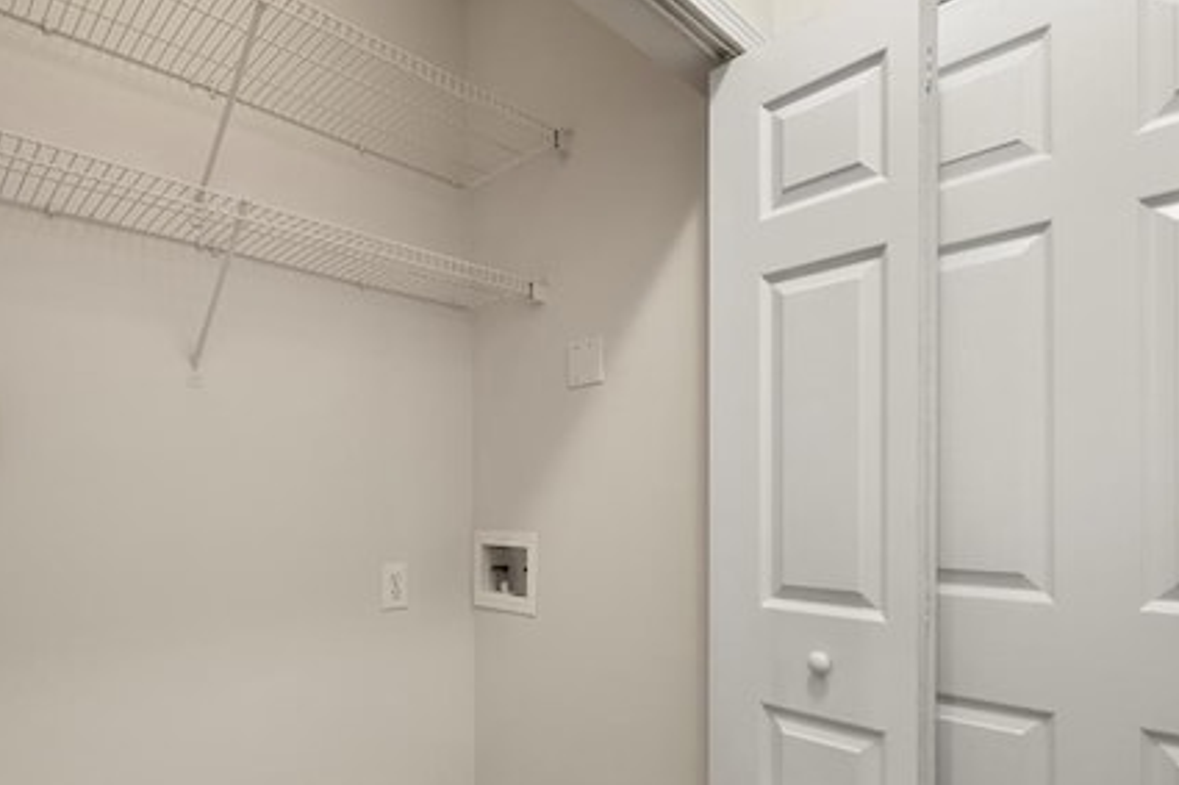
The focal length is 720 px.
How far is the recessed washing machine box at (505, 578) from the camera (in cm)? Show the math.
Opposite edges: (505, 531), (505, 611)
True size ~ 22.6 cm
Size in the image = 611 - 531 = 80 px
Distance = focal length * true size / size in the image = 720 * 22.6 / 80 = 203.4 cm
